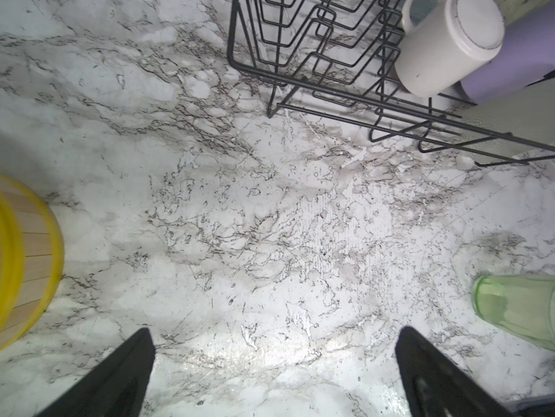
Using a depth slice that isolates whichever of the short green cup and the yellow-rimmed wooden steamer is nearer, would the slice contain the yellow-rimmed wooden steamer? Return JSON.
=> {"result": "yes"}
From the camera's view, which way, right or left, would the gripper need to slide to meet the short green cup? Return JSON.
=> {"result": "right"}
If the yellow-rimmed wooden steamer and the short green cup were lined up directly in front of the lens without changing how far each is from it, which would be at least partly hidden, the short green cup or the yellow-rimmed wooden steamer? Return JSON.
=> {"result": "the short green cup"}
From the viewpoint of someone standing in front of the camera but facing away from the lens, on which side, right or left, does the short green cup sit relative to the yellow-rimmed wooden steamer? Return JSON.
=> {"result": "right"}
If a waterline drawn on the image rose steadily from its bottom edge, which of the short green cup or the yellow-rimmed wooden steamer would it reach last? Return JSON.
=> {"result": "the yellow-rimmed wooden steamer"}
